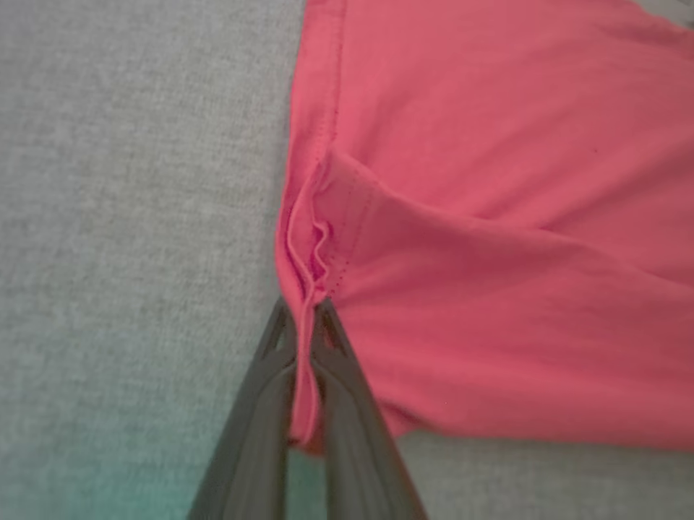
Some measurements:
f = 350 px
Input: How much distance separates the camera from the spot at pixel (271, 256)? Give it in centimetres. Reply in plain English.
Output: The range from the camera to the spot at pixel (271, 256) is 10.3 cm.
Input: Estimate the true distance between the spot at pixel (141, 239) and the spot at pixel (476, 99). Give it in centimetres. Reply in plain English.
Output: distance from the spot at pixel (141, 239) to the spot at pixel (476, 99) is roughly 13.6 cm
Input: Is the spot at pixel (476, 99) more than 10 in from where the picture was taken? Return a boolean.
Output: false
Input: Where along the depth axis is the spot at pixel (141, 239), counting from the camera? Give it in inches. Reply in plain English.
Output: In camera coordinates, the spot at pixel (141, 239) has a depth of 3.7 in.
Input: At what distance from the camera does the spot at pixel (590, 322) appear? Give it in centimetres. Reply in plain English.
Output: The distance from the camera to the spot at pixel (590, 322) is 12.0 cm.
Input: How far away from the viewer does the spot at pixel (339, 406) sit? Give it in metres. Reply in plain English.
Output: From the viewpoint of this photo, the spot at pixel (339, 406) is 0.067 m away.
